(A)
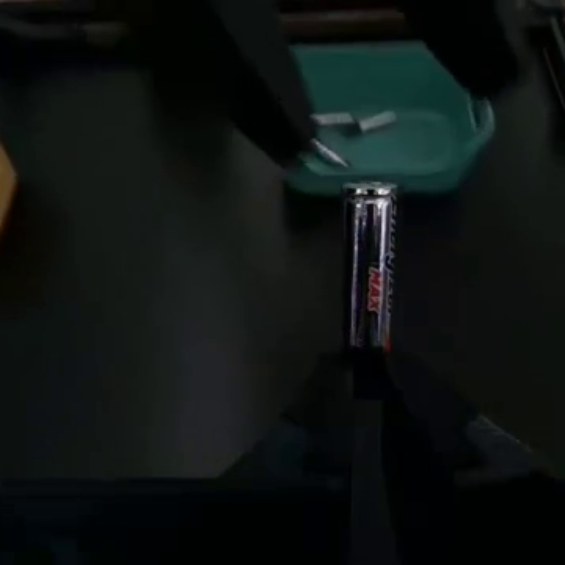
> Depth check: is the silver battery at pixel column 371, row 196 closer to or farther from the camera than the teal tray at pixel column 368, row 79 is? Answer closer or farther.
Closer.
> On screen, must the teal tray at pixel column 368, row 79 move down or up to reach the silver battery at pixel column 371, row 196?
Down.
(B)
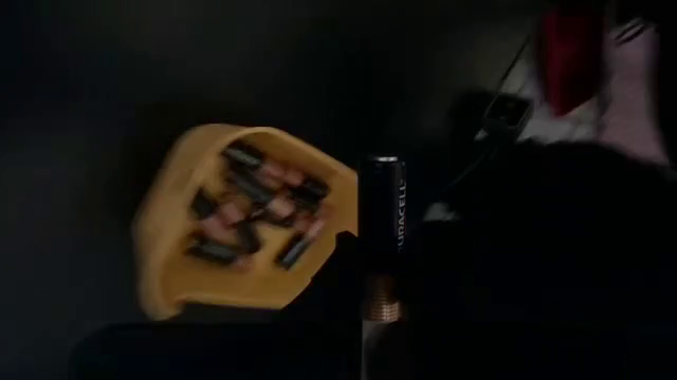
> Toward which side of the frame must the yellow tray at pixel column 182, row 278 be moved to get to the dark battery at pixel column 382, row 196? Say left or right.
Right.
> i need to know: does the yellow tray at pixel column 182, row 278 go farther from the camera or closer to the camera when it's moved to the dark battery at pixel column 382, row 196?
Closer.
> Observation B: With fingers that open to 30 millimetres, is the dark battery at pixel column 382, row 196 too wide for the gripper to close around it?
No.
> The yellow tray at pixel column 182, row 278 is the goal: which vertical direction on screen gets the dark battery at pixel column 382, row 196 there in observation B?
Down.
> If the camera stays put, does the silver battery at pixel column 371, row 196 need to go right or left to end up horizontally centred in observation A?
Left.
